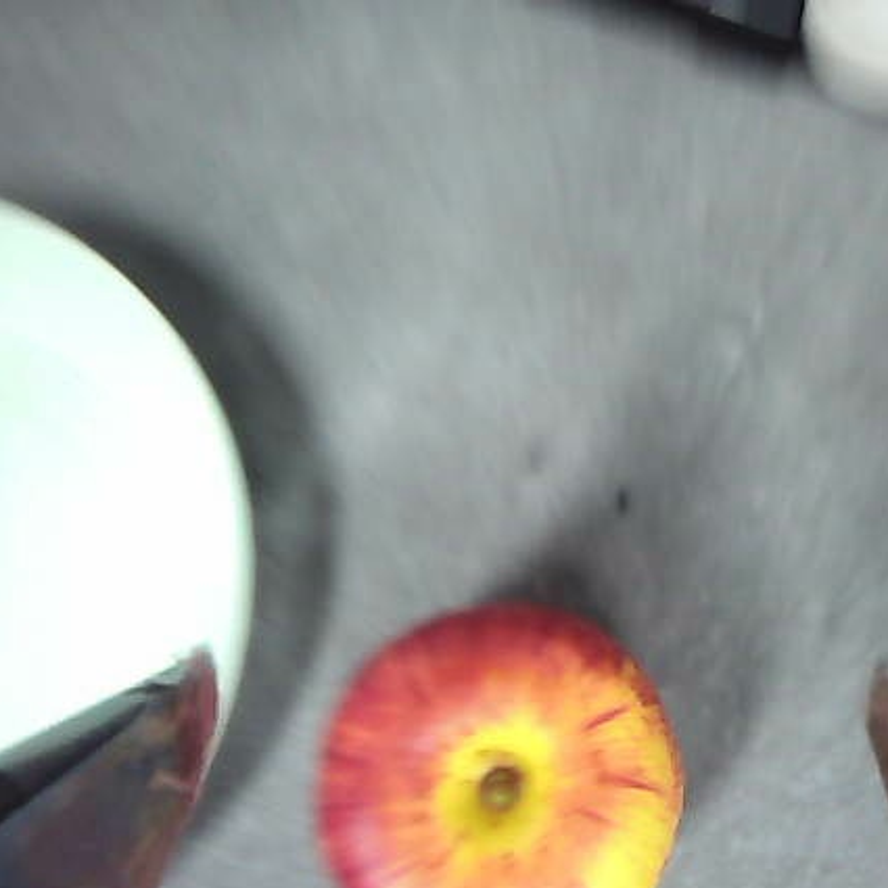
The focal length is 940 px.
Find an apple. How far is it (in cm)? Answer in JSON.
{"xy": [500, 784], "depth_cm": 17.2}
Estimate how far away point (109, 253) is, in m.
0.26
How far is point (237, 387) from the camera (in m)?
0.25
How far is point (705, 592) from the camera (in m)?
0.23
